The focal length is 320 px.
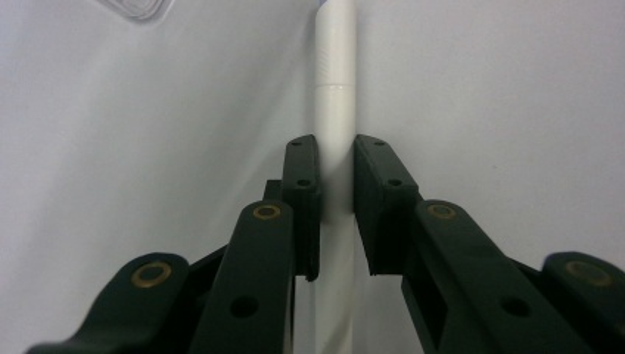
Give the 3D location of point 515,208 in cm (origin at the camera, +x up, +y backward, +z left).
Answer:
(-1.1, -10.6, -6.8)

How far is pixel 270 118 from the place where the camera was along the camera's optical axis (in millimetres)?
106

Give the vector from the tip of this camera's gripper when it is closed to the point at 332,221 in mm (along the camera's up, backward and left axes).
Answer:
(-6, 23, 5)

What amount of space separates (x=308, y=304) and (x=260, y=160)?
5.0 cm

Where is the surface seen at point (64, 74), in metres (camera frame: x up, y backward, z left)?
(0.034, -0.106, 0.083)

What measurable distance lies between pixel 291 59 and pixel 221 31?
0.081ft

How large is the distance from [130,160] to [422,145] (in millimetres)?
98

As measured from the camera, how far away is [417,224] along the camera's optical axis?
0.221 ft

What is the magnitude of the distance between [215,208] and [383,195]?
0.06 meters

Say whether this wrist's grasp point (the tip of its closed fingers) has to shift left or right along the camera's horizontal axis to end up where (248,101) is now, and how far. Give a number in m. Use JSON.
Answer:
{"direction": "left", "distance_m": 0.031}

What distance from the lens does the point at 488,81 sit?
10.4 centimetres

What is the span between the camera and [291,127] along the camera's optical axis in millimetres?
106

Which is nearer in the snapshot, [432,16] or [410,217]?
[410,217]

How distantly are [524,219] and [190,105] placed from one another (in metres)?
0.12

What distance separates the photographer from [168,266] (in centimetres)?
5.8

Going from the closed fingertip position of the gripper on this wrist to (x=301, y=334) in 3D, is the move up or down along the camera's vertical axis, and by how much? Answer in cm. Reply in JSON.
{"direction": "down", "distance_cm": 4.6}

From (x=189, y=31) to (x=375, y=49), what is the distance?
0.06 metres

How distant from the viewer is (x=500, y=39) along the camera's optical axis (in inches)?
4.04

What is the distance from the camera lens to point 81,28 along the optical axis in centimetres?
10.5

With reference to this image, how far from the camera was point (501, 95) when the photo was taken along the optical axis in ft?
0.34

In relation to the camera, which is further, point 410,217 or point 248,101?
point 248,101

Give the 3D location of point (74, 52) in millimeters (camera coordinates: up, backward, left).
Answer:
(41, -106, 79)

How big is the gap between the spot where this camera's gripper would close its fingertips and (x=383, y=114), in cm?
3.1

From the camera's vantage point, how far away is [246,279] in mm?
52
